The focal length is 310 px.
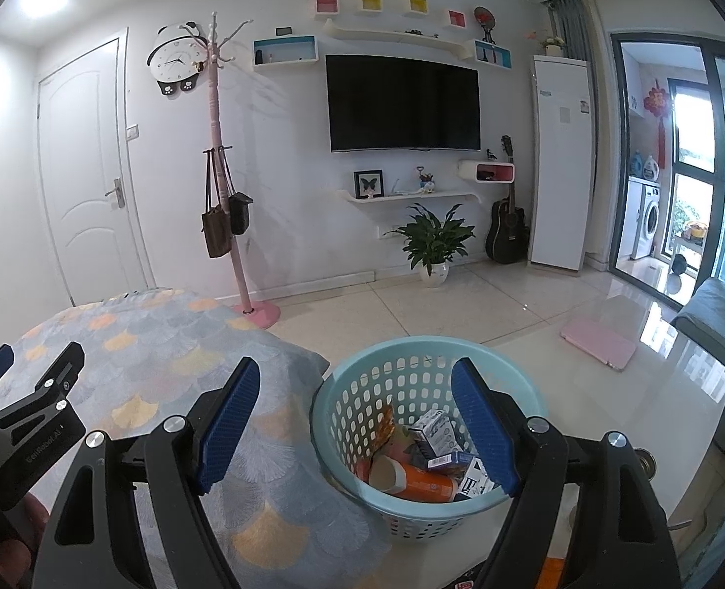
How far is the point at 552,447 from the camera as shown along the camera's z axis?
0.197ft

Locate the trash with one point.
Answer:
(422,465)

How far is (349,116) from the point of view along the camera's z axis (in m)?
1.562

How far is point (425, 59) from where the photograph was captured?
153.7 cm

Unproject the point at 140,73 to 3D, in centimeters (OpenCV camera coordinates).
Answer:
(-134.5, -132.9, 108.3)

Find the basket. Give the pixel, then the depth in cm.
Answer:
(359, 369), 39.4 cm

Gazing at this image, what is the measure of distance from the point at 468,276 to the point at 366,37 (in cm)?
177.5

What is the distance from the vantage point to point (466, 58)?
1.552 meters

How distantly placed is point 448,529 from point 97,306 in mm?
643

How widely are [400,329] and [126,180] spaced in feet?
6.197

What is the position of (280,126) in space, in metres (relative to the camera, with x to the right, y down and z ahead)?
(-0.474, -0.973, 1.529)

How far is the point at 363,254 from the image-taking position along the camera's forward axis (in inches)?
80.04

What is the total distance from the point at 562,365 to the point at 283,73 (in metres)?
1.911

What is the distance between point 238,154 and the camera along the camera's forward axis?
1.532 meters

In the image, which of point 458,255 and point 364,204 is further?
point 458,255

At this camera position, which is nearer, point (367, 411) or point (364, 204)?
point (367, 411)

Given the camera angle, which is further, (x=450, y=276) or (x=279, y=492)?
(x=450, y=276)

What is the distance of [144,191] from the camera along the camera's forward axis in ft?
4.705

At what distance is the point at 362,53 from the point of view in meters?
1.438
